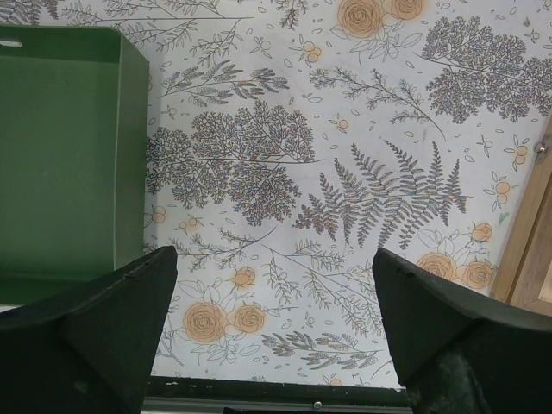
Camera distance of the green tray located at (60, 155) (metres)? Round it. Leave out the unit.
=> 0.29
What's the z-distance of point (305, 218) from the camera (metres)? Round it. Leave out the unit.
=> 0.30
Need to know the nearer one: point (101, 343) or point (416, 188).
=> point (101, 343)
how far away is point (186, 28) from the camera in this shot
[metres] Round it. Leave out the unit.
=> 0.28
Is it more than 0.38 metres from the camera to point (469, 111)?
=> no
